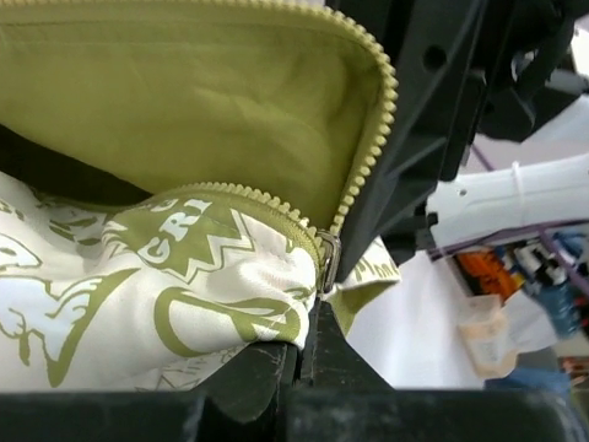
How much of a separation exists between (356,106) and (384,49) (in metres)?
0.03

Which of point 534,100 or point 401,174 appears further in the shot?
point 534,100

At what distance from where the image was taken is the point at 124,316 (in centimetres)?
12.0

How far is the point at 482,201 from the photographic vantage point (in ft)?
1.53

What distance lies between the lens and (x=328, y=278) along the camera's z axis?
161mm

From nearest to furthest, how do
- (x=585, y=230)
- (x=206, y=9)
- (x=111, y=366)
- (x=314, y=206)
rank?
(x=111, y=366) → (x=206, y=9) → (x=314, y=206) → (x=585, y=230)

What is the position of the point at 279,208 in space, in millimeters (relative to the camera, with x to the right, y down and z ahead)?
(-4, -4, 145)

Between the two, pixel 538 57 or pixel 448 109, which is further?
pixel 538 57

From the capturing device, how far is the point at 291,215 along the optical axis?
0.14 metres

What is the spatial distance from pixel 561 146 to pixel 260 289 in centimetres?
73.4

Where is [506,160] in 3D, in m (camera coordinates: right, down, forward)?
(0.345, -0.099, 0.765)

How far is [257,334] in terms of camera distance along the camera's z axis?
0.360ft

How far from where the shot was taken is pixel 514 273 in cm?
101.7

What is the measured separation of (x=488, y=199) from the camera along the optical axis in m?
0.46

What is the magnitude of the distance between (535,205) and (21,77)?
0.44 meters

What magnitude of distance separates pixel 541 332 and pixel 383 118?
0.90 meters

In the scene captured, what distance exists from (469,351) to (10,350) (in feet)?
3.04

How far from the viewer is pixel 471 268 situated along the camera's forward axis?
99.4 cm

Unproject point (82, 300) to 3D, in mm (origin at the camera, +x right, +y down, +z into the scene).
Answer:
(-54, 20, 125)

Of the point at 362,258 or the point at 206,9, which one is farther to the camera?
the point at 362,258

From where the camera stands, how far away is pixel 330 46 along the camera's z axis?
5.85 inches

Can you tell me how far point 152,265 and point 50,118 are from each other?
0.217 ft

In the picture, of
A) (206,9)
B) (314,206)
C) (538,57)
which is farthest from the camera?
(538,57)
